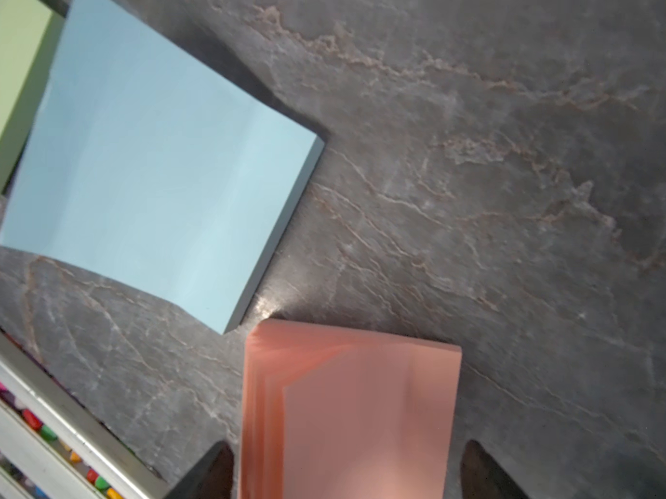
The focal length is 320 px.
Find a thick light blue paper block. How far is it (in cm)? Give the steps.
Position in the image: (162, 176)
Edge pixels: (115, 279), (202, 64)
Span in the image = √((202 − 115)² + (279 − 64)²) = 232 px
Physical span ≈ 7.9 cm
Depth = focal length × physical span ÷ span in the image = 320 × 7.9 ÷ 232 = 10.9 cm
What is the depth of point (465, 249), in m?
0.120
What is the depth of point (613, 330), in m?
0.117
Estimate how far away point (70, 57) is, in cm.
10.6
